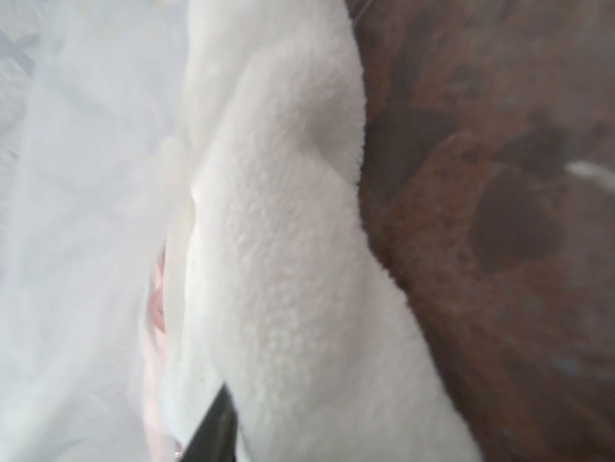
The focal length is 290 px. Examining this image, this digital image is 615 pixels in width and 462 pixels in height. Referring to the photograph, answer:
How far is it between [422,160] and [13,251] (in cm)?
58.7

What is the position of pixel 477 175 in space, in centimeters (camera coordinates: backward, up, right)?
(-6.3, 1.1, 3.5)

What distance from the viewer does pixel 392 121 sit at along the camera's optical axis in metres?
0.080

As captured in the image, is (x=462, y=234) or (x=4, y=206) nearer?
(x=462, y=234)

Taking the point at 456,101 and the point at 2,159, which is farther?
the point at 2,159

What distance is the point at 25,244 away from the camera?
41.4 centimetres

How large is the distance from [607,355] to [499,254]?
0.020 metres

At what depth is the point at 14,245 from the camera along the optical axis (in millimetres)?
408

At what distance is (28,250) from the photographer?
416mm

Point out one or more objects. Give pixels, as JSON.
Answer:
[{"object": "white folded towel", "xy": [281, 230]}]

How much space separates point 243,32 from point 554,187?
8.2 cm

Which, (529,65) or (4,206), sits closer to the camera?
(529,65)

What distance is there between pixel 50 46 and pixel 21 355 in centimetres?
45.2

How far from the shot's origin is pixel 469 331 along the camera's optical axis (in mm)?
66

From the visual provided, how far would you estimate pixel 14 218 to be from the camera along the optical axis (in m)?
0.405

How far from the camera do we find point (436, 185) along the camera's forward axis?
2.77 inches

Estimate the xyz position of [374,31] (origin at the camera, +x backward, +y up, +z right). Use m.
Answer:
(-0.083, 0.053, 0.019)

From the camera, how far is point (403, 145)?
0.077 metres
